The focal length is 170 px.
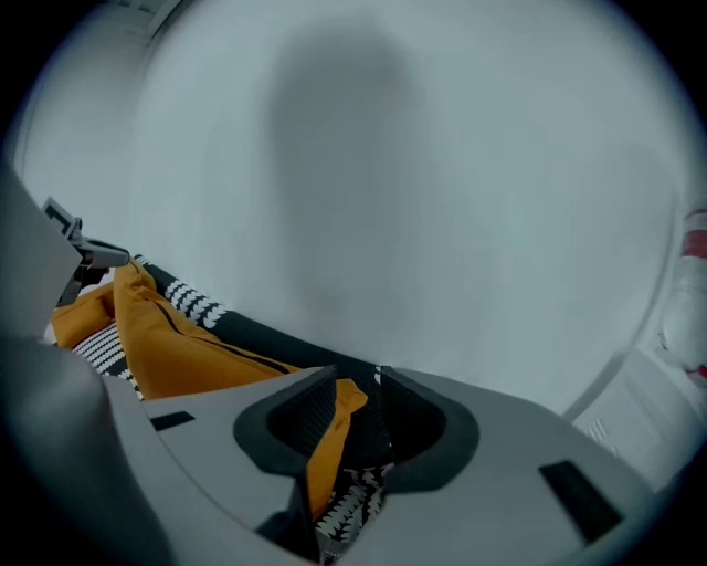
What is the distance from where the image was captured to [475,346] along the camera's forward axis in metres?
0.212

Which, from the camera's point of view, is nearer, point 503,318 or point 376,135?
point 376,135

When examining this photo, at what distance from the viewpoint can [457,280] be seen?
0.188 m

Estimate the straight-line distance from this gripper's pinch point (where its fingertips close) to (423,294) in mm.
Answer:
144

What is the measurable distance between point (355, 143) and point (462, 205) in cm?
14.2

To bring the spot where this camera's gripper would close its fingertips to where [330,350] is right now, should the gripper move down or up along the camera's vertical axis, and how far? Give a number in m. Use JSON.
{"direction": "down", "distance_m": 0.059}

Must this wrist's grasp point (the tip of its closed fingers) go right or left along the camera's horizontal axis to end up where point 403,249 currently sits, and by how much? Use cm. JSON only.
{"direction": "right", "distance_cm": 6.3}

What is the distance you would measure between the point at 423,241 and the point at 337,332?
19.2 centimetres

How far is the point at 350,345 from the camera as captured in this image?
10.82 inches

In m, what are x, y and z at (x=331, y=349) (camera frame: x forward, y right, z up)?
(0.291, -0.046, -0.117)

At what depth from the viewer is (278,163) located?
0.636 feet

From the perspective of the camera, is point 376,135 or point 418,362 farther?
point 418,362

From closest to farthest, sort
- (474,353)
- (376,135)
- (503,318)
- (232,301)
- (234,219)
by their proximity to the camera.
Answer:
(376,135) < (503,318) < (474,353) < (234,219) < (232,301)

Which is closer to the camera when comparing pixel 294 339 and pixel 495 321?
pixel 495 321

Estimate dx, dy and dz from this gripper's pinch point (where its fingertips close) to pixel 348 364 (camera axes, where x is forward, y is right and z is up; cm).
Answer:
(15.2, -0.8, -7.6)

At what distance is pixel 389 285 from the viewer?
217 mm

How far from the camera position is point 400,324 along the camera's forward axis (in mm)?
234

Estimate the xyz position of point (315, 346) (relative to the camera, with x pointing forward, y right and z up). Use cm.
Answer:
(27.6, -7.3, -10.6)

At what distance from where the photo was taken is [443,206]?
6.43 inches

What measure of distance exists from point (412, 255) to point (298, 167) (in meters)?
0.190

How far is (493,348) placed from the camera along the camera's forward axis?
204 millimetres

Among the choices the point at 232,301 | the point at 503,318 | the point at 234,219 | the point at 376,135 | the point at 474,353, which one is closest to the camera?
the point at 376,135

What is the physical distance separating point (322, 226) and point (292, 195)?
0.064 meters

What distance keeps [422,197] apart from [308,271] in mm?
182

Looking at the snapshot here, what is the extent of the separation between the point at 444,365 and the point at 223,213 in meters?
0.479

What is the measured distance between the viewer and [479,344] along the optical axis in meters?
0.208

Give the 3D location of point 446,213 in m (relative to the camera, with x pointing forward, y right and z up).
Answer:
(0.165, 0.100, 0.080)
